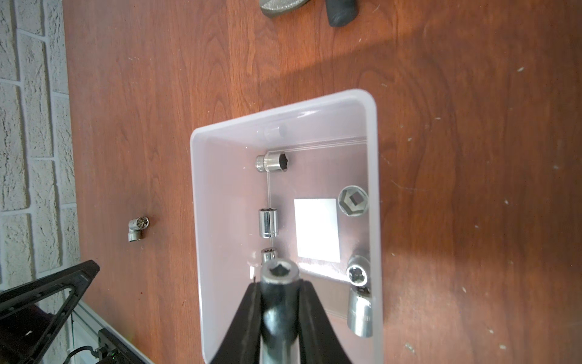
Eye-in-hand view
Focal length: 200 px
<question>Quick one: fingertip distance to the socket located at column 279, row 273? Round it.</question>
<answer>approx 2 cm</answer>
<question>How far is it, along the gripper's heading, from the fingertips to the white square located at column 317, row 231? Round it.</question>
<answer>Around 6 cm forward.</answer>
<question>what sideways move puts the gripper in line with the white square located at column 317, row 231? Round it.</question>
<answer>Something like 3 cm to the right.</answer>
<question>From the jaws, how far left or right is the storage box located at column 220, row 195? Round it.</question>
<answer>Should be 4 cm to the left.</answer>
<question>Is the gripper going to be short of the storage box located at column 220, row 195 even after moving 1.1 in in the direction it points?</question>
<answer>Yes.</answer>
